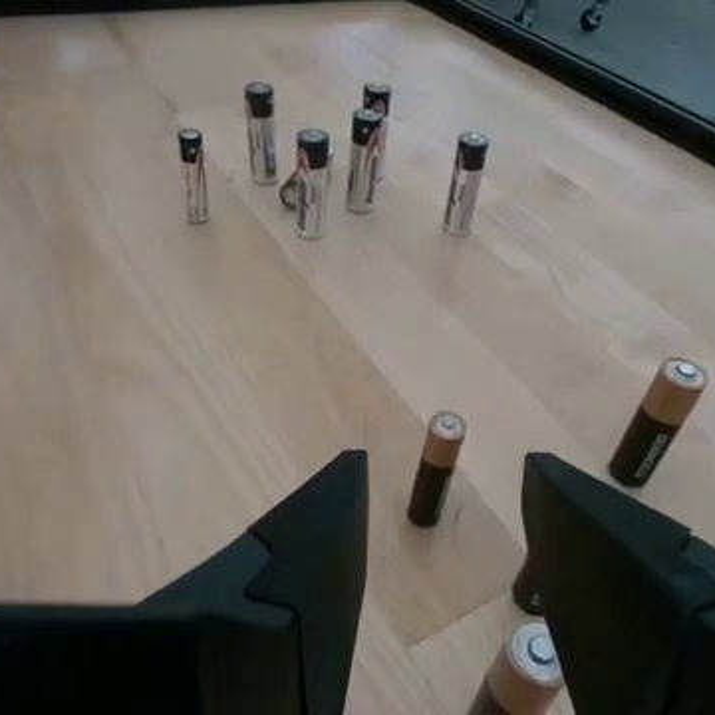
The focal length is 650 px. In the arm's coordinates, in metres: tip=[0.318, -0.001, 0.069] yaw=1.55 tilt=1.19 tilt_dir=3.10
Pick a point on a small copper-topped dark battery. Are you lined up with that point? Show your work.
Small copper-topped dark battery: at (445, 435)
Going straight down, the gripper lands at: (419, 670)
Gap right in the picture: about 0.005 m
Gap up in the picture: about 0.042 m
Picture right, in the arm's axes = (cos(yaw), sin(yaw)) = (cos(1.55), sin(1.55)) = (0.021, 1.000)
Picture up, in the arm's axes = (-sin(yaw), cos(yaw)) = (-1.000, 0.021)
Move = gap right * picture right + gap up * picture up = 0.005 * (0.021, 1.000) + 0.042 * (-1.000, 0.021) = (-0.042, 0.006) m
New position = tip + move = (0.318, -0.001) + (-0.042, 0.006) = (0.276, 0.005) m
Distance to move = sqrt((-0.042)^2 + 0.006^2) = 0.042 m
Lined up (within 0.02 m)? 0.042 >= 0.02, so no
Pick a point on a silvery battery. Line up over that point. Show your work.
Silvery battery: at (471, 145)
Going straight down, the gripper lands at: (419, 670)
Gap right in the picture: about 0.027 m
Gap up in the picture: about 0.209 m
Picture right, in the arm's axes = (cos(yaw), sin(yaw)) = (cos(1.55), sin(1.55)) = (0.021, 1.000)
Picture up, in the arm's axes = (-sin(yaw), cos(yaw)) = (-1.000, 0.021)
Move = gap right * picture right + gap up * picture up = 0.027 * (0.021, 1.000) + 0.209 * (-1.000, 0.021) = (-0.208, 0.031) m
New position = tip + move = (0.318, -0.001) + (-0.208, 0.031) = (0.110, 0.030) m
Distance to move = sqrt((-0.208)^2 + 0.031^2) = 0.210 m
Lined up before moving (within 0.02 m)? 0.210 >= 0.02, so no
